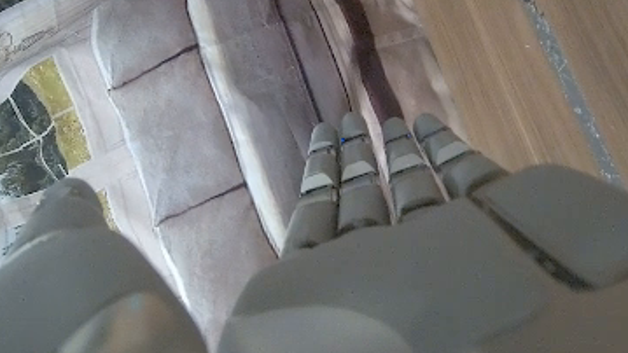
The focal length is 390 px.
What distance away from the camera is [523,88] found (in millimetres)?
325

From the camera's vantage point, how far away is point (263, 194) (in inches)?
20.22

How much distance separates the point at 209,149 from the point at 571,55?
1.375 feet

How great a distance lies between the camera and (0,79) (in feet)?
1.955

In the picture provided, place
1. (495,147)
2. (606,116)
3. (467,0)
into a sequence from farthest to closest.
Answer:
(495,147), (467,0), (606,116)

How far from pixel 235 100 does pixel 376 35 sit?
21.6 cm

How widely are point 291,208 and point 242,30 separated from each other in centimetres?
23.1

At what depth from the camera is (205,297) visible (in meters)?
0.533

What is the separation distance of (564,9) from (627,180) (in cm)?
10.6

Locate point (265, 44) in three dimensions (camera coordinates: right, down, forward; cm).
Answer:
(-6.6, -16.6, 51.9)

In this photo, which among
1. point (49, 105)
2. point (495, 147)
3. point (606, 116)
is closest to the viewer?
point (606, 116)

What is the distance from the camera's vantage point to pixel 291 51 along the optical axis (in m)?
0.521

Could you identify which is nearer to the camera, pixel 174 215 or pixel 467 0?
pixel 467 0

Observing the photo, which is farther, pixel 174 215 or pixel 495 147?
pixel 174 215

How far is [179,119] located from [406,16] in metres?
0.353

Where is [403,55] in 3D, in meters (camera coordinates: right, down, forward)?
(0.128, -0.160, 0.544)

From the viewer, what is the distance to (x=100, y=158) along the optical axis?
0.564 metres

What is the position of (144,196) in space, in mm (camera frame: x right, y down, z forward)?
(-237, 24, 557)

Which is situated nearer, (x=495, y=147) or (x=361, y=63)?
(x=495, y=147)

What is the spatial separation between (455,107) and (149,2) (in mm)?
448

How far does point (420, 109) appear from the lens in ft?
1.762

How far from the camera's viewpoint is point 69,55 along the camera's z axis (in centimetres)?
55.2

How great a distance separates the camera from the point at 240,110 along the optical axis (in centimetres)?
51.6
